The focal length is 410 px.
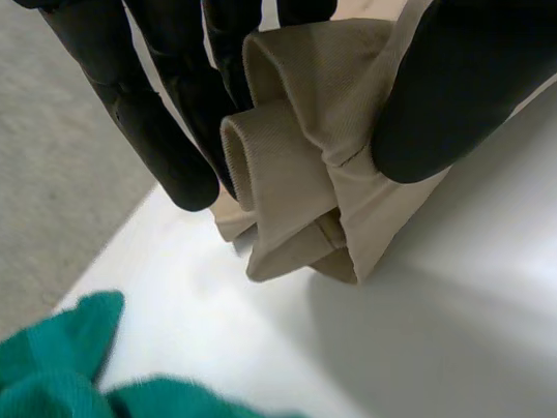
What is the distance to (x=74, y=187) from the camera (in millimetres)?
574

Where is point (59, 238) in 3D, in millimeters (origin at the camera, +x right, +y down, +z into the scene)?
(-309, 42, 581)

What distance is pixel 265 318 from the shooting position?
0.266 meters

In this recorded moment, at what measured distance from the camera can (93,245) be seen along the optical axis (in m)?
0.603

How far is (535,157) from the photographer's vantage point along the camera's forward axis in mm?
203

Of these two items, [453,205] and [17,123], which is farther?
[17,123]

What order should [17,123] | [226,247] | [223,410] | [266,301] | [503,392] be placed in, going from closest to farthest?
[503,392], [223,410], [266,301], [226,247], [17,123]

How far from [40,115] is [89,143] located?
6.6cm

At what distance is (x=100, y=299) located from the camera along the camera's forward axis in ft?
1.396

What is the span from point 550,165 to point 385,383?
13.4 cm

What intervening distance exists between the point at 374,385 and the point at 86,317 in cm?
32.4

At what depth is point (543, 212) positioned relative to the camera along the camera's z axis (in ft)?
0.602

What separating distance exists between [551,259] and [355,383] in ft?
0.341

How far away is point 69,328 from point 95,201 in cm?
24.1

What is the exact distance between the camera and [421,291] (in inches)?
7.87

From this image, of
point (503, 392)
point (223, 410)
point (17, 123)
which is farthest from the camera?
point (17, 123)

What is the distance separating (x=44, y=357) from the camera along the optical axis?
38.4 cm

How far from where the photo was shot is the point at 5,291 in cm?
56.4

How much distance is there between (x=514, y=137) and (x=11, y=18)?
1.829ft

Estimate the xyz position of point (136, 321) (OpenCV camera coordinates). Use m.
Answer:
(-0.133, 0.106, 0.384)

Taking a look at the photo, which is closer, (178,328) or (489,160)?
(489,160)

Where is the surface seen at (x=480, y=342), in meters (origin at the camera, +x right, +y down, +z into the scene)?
(0.085, 0.056, 0.167)

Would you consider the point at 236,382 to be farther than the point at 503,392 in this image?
Yes
